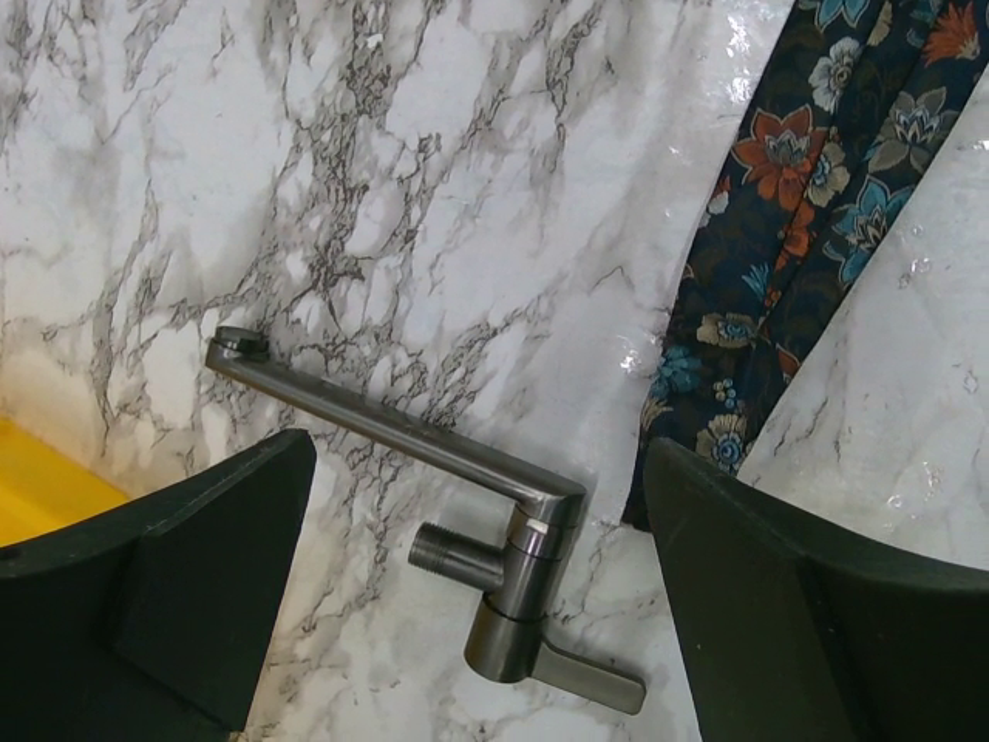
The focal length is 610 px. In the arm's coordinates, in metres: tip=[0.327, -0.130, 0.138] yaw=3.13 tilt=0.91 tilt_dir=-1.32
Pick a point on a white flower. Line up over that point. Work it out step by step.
White flower: pixel (829, 78)
Where the gripper would land: (575, 419)
Error right in the image ~ 0.098 m
Error up in the image ~ 0.128 m
Image right, in the arm's axes = (cos(yaw), sin(yaw)) = (cos(3.13), sin(3.13)) = (-1.000, 0.012)
Image up, in the arm's axes = (-sin(yaw), cos(yaw)) = (-0.012, -1.000)
Move = error right * image right + error up * image up = 0.098 * (-1.000, 0.012) + 0.128 * (-0.012, -1.000) = (-0.100, -0.127) m
New position = tip + move = (0.327, -0.130) + (-0.100, -0.127) = (0.227, -0.257) m
Length of the move = sqrt((-0.100)**2 + (-0.127)**2) = 0.162 m
Lined up to begin with (within 0.02 m)? 0.162 >= 0.02, so no
